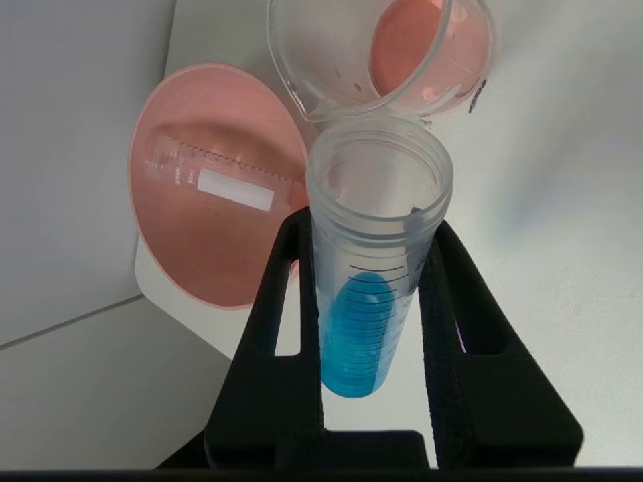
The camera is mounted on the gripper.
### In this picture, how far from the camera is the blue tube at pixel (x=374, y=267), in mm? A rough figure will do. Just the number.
105

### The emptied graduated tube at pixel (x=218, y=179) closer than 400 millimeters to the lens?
Yes.

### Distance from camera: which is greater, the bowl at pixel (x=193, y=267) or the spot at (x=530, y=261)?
bowl at pixel (x=193, y=267)

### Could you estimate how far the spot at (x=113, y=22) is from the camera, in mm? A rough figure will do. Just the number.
307

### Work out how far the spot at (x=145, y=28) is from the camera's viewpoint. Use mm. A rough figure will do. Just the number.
329

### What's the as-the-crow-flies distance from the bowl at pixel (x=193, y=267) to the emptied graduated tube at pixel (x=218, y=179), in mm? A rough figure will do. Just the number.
68

